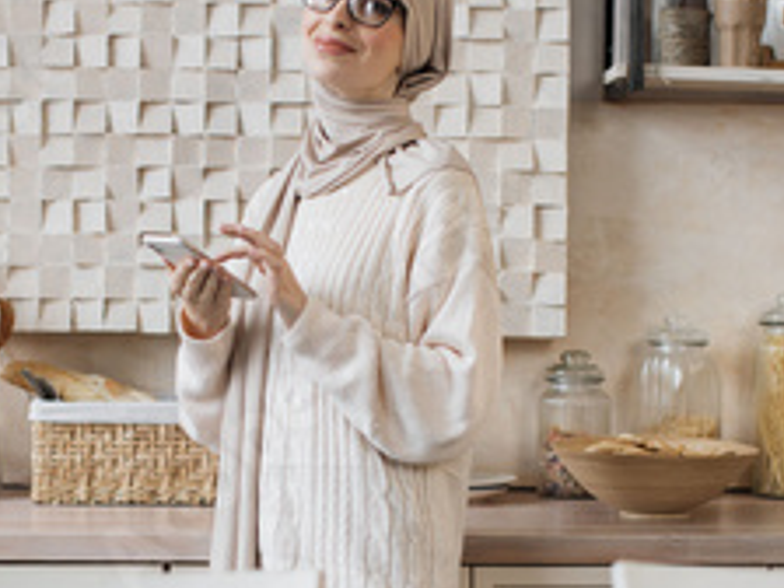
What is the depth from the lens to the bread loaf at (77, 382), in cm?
283.2
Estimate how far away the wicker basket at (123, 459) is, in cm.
273.2
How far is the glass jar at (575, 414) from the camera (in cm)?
294.9
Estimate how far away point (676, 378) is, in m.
2.988
